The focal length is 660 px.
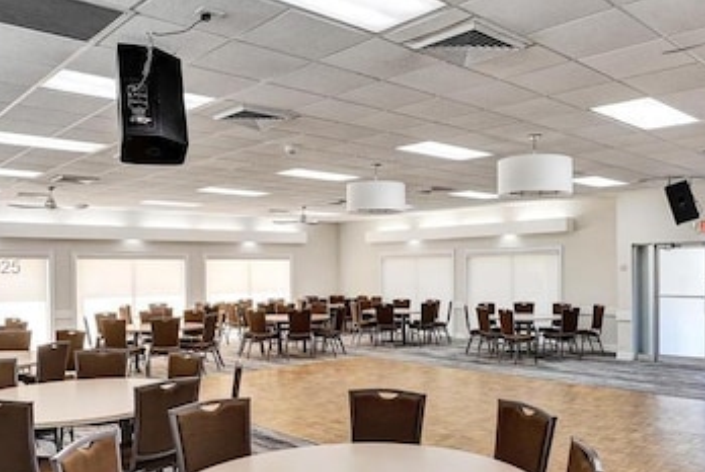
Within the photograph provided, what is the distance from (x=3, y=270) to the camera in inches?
538

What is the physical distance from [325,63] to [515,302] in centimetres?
1083

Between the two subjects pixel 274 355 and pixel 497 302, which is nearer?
pixel 274 355

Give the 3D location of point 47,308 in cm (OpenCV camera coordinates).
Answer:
(-625, 153, 1408)

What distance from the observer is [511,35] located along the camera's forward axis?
13.1ft

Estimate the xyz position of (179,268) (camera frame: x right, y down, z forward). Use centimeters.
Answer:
(-414, 81, 1628)

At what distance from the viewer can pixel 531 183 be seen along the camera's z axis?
601 centimetres

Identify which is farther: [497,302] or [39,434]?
[497,302]

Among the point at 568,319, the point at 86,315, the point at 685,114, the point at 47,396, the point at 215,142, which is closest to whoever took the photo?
the point at 47,396

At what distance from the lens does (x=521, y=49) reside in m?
4.27

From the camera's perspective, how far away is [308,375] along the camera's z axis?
33.3ft

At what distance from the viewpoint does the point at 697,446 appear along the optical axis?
561 cm

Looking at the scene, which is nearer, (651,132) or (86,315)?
(651,132)

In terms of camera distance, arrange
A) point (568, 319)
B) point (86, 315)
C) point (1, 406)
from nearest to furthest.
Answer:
1. point (1, 406)
2. point (568, 319)
3. point (86, 315)

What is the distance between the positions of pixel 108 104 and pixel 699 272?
9.58 m

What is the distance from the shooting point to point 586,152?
780 cm

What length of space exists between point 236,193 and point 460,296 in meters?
6.53

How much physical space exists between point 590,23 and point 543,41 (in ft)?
1.20

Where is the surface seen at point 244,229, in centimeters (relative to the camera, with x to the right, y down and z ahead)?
(-266, -13, 1673)

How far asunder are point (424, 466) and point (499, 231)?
39.2 feet

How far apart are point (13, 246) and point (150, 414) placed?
436 inches

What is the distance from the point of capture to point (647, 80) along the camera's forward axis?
16.1 ft

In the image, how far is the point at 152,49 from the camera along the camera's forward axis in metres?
4.02
